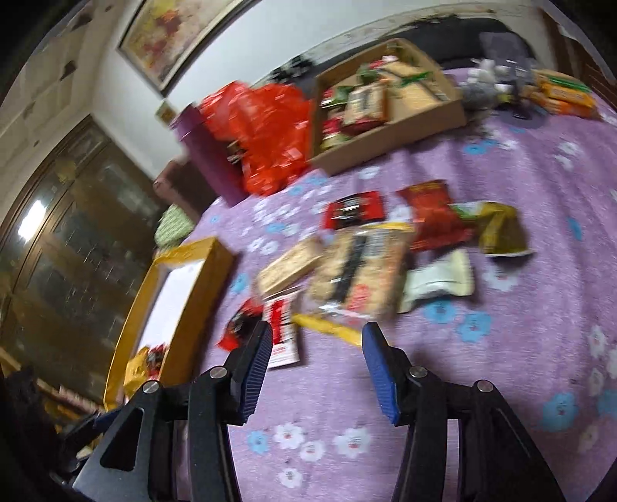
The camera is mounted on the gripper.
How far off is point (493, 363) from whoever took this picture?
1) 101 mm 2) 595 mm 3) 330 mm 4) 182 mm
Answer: 1
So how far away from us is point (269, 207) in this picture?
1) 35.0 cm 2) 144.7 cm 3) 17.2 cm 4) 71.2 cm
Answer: 1
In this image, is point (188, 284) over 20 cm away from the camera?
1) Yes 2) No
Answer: 1
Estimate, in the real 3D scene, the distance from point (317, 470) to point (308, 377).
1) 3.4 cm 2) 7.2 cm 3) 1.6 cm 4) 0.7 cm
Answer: 2
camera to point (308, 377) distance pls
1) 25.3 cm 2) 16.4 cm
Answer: 2
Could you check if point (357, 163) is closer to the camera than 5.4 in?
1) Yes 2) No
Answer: 2
